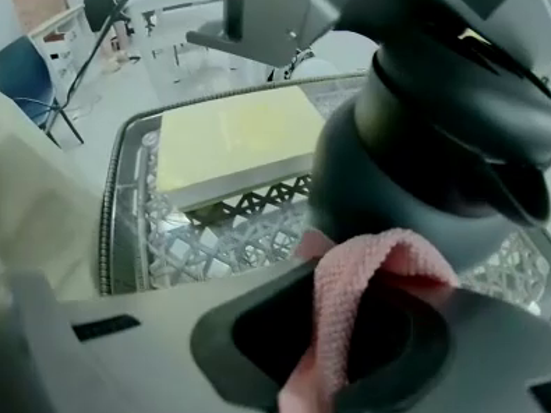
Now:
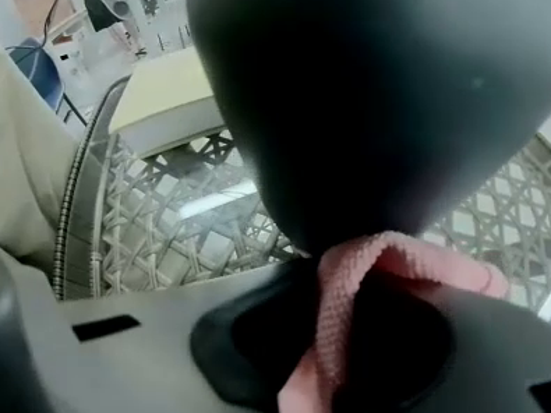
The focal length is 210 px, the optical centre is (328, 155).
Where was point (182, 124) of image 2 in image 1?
[222, 186]
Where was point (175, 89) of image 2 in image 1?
[212, 150]
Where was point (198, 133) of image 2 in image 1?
[235, 191]
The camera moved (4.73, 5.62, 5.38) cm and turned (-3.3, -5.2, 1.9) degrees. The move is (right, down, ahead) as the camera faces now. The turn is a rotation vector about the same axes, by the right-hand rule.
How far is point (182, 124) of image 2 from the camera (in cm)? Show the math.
Match in image 1: (222, 186)
Lens distortion: too large to triangulate
Estimated depth: about 18.4 cm
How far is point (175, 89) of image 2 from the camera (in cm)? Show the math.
Match in image 1: (212, 150)
Lens distortion: too large to triangulate
Estimated depth: about 18.3 cm
